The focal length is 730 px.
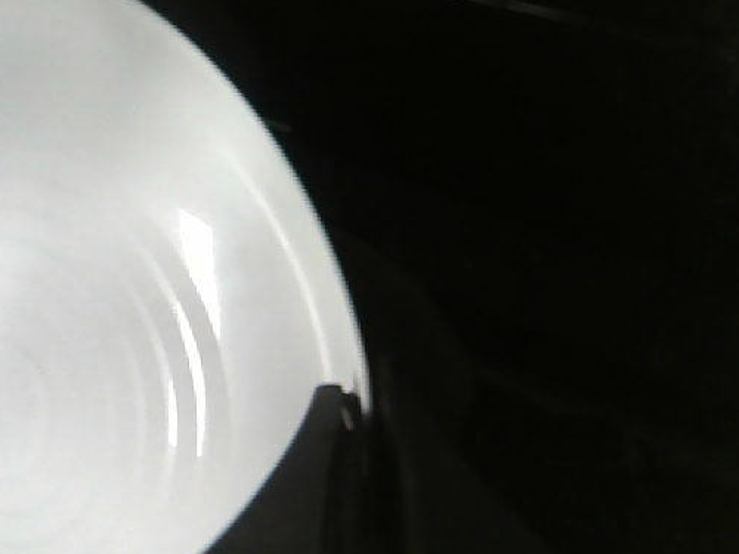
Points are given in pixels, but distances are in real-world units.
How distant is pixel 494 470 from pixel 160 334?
0.088m

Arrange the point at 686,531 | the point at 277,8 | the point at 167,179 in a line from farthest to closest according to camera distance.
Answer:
the point at 277,8 > the point at 686,531 > the point at 167,179

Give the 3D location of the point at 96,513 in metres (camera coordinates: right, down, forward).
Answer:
(-0.051, 0.044, 0.138)

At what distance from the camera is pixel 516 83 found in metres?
0.197

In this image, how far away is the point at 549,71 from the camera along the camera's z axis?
196mm

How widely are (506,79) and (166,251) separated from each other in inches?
4.38

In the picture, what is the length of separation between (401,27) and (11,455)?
0.486ft

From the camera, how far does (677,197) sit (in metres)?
0.181

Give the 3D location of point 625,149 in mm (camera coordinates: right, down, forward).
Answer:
(65, -33, 187)

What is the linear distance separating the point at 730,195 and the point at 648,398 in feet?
0.174

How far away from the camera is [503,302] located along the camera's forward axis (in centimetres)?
18.7

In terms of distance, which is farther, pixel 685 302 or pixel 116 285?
pixel 685 302

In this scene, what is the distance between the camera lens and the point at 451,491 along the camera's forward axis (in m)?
0.082

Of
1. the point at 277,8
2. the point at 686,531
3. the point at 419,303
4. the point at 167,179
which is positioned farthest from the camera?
the point at 277,8

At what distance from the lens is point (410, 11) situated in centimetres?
20.9

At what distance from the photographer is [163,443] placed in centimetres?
14.0

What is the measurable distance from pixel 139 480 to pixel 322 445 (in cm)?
6.2

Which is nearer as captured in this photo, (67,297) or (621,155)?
(67,297)

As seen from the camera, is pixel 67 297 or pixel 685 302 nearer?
pixel 67 297

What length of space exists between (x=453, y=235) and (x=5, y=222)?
0.107 meters

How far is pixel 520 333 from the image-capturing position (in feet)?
0.604

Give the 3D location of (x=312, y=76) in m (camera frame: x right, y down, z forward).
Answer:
(-0.017, -0.059, 0.212)

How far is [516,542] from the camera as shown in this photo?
2.86 inches
